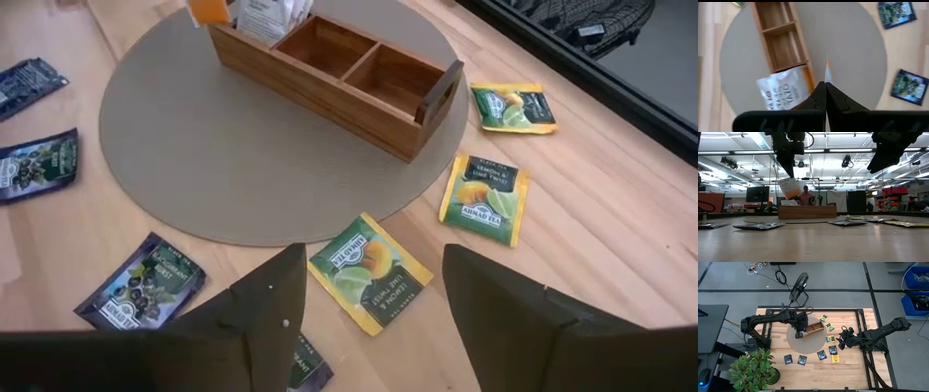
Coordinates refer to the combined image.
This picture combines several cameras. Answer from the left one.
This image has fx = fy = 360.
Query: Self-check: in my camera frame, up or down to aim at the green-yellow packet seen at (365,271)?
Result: down
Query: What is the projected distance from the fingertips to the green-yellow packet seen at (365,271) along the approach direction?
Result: about 5.4 inches
